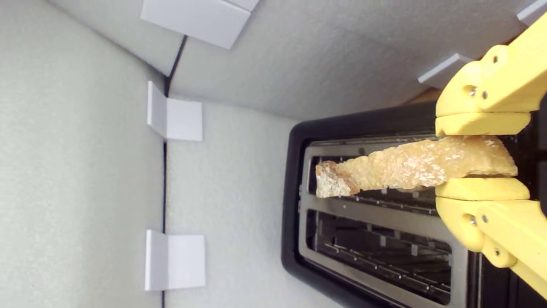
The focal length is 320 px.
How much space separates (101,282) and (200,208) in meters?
0.191

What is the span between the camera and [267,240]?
54.4cm

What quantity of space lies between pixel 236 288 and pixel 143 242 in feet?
0.517

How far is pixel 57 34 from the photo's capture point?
39.6 centimetres

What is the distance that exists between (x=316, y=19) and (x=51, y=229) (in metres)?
0.414

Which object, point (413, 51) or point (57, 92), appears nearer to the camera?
point (57, 92)

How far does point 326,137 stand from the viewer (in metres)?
0.440

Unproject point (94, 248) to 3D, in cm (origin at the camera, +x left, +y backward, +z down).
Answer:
(19.2, -35.9, 9.9)

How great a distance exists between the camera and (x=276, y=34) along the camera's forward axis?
1.536ft

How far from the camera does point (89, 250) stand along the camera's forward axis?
0.352 m

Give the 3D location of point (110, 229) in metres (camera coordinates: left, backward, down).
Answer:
(0.187, -0.385, 0.084)

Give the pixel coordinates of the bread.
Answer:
[406,169]

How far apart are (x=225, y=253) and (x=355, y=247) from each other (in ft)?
0.659

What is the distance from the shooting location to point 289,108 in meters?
0.657

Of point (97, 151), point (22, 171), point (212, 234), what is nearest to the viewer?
point (22, 171)

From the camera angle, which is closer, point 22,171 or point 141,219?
point 22,171

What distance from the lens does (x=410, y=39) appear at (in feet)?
1.591

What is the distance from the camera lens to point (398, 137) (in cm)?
34.1

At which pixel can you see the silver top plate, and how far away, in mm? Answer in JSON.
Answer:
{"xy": [380, 215], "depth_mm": 339}
